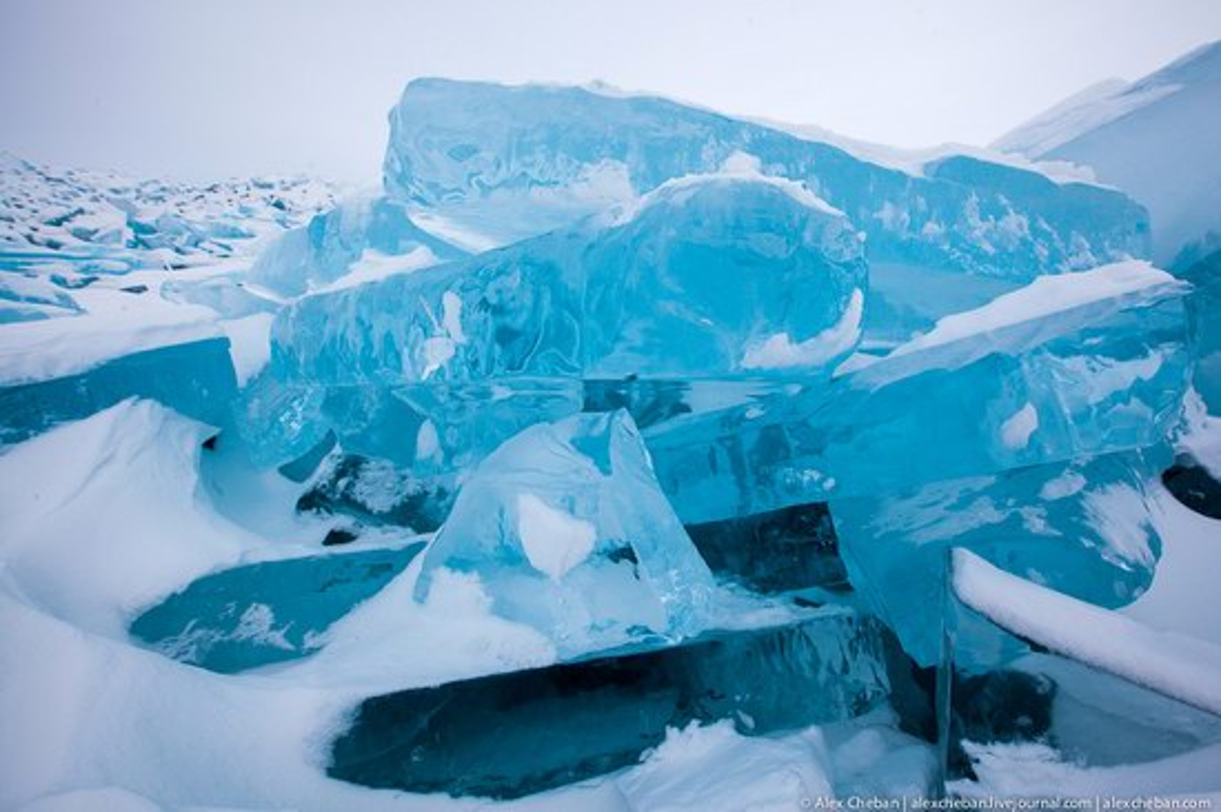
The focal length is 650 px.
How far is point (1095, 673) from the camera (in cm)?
88.6
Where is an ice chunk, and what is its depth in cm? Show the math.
Pixel: (671, 140)
Endpoints: (391, 134), (1144, 234)
Span in the image = sqrt((1144 - 391)^2 + (234 - 134)^2) = 760 px
Actual span: about 186.4 cm
Distance = focal length * actual span / span in the image = 650 * 186.4 / 760 = 159.4 cm
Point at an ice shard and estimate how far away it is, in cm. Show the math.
Pixel: (576, 538)
Endpoints: (465, 486), (709, 602)
Span in the image = sqrt((709 - 465)^2 + (602 - 486)^2) = 270 px
Actual span: about 45.6 cm
Distance = focal length * actual span / span in the image = 650 * 45.6 / 270 = 109.8 cm
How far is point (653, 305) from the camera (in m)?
1.094
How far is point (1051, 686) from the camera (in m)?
0.918
